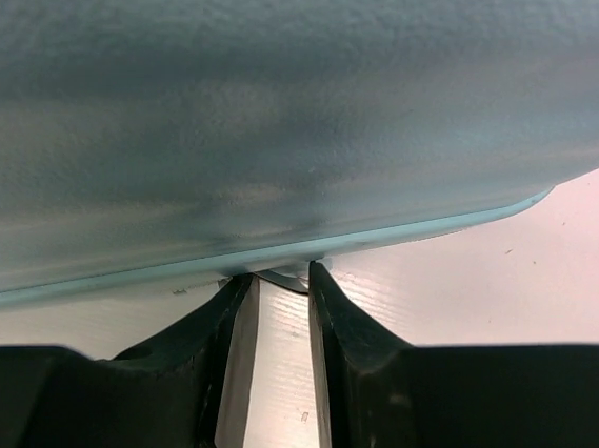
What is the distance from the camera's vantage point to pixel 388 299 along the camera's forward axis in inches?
10.55

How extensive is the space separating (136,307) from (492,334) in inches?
8.90

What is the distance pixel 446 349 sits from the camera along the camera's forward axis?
3.3 centimetres

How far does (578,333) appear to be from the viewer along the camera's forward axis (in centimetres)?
28.8

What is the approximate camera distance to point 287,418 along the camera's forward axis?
9.43 inches

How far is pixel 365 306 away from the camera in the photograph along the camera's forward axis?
263mm

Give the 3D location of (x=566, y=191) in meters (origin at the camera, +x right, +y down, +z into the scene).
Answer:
(0.207, -0.025, 0.319)

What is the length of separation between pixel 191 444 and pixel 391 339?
4.1 cm

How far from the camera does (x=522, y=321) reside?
11.13 inches

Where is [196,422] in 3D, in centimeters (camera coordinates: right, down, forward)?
(-1.7, 3.2, 6.6)

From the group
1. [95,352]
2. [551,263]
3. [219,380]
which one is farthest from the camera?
[551,263]

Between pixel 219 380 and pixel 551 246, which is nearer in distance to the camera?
pixel 219 380

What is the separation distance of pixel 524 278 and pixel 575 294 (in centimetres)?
4.1

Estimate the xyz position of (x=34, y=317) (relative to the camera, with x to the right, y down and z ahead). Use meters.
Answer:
(-0.144, 0.051, 0.222)

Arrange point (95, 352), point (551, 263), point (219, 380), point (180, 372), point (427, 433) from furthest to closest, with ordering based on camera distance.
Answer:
point (551, 263) → point (95, 352) → point (219, 380) → point (180, 372) → point (427, 433)

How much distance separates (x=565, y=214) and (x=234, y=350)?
30.9cm

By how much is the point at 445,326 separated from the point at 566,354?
0.256 m

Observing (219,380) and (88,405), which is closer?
(88,405)

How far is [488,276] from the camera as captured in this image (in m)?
0.287

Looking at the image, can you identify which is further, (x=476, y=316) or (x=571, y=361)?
(x=476, y=316)

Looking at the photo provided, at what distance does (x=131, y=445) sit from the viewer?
0.049m

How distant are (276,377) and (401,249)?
0.114m

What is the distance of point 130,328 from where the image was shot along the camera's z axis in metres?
0.231
